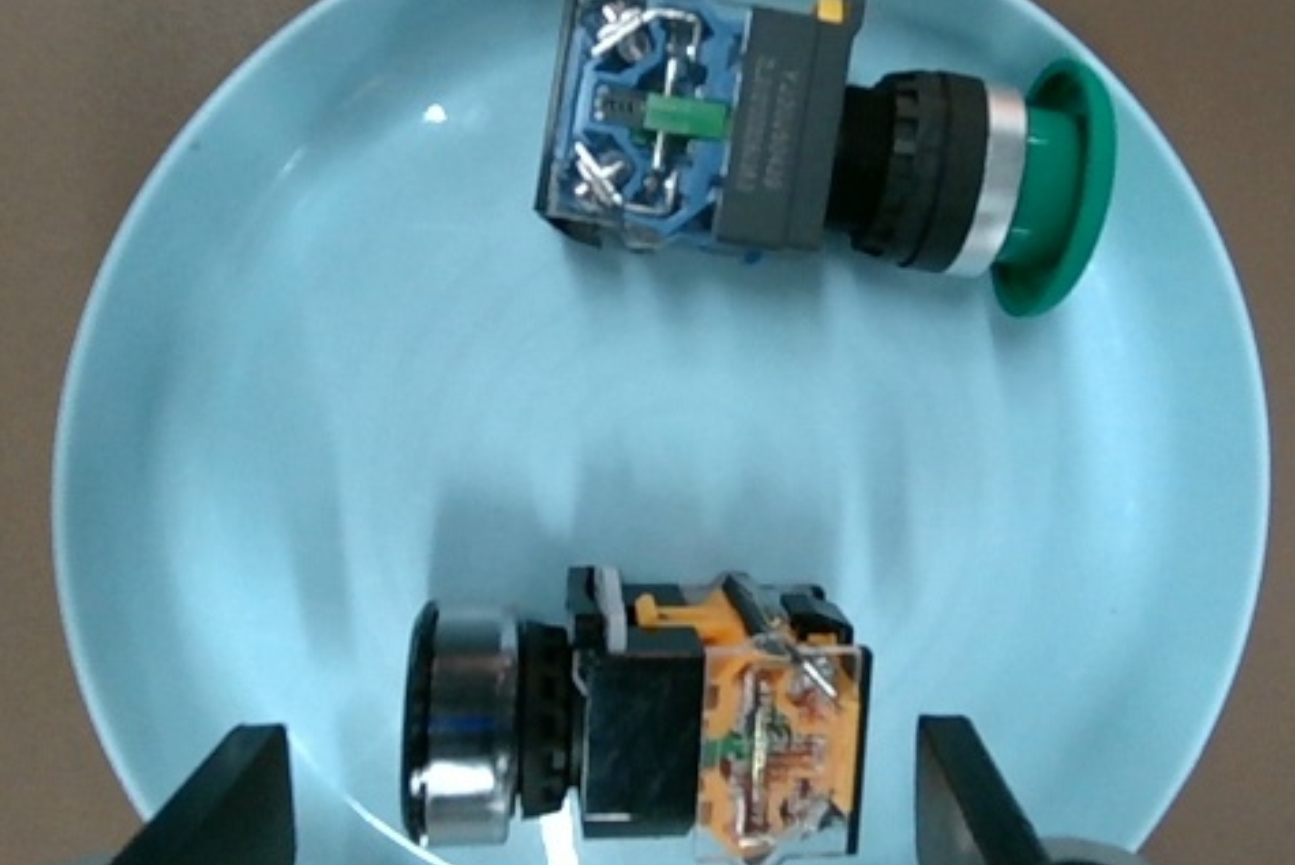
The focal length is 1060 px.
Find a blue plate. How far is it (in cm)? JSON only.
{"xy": [361, 399], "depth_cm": 16.9}
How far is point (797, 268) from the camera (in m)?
0.174
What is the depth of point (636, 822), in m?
0.150
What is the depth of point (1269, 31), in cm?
18.1
